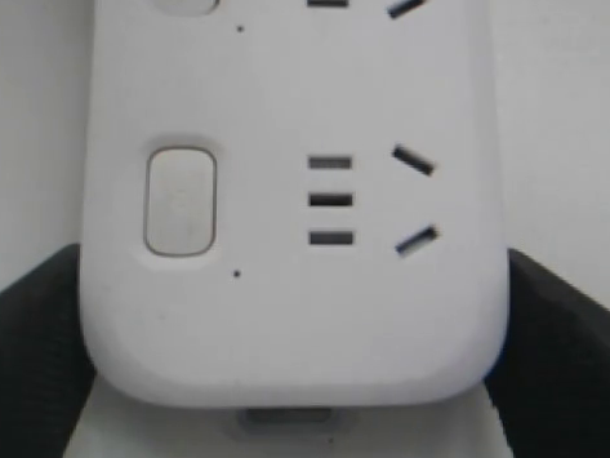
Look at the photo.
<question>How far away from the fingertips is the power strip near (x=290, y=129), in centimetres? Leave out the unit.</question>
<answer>4.3</answer>
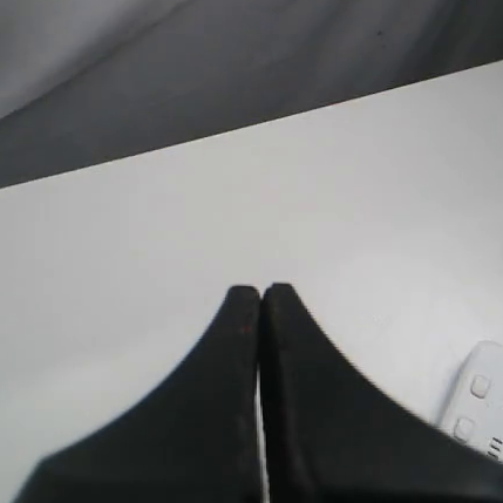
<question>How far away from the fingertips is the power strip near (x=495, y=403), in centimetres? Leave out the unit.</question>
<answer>44.1</answer>
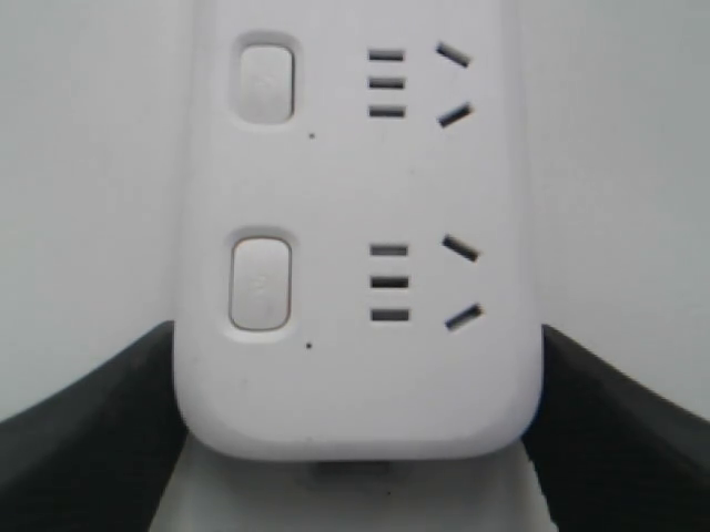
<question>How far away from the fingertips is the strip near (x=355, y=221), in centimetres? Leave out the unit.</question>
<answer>4.2</answer>
